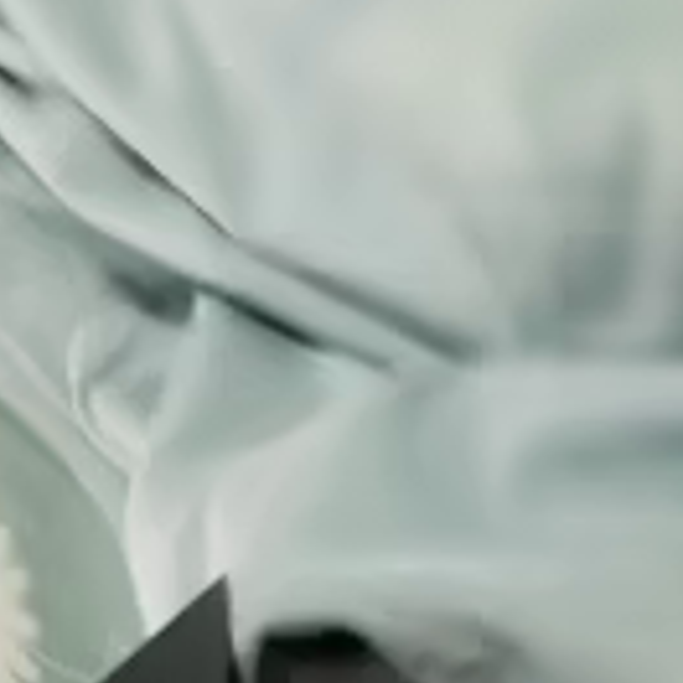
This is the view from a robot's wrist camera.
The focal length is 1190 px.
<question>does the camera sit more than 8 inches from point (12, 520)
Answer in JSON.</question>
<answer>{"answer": true}</answer>
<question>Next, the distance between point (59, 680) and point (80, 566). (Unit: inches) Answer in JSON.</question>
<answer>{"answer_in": 2.3}</answer>
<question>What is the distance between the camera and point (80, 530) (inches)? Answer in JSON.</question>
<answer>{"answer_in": 17.2}</answer>
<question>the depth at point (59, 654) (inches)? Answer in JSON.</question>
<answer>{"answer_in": 18.3}</answer>
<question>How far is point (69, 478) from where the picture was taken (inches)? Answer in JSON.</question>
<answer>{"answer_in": 17.2}</answer>
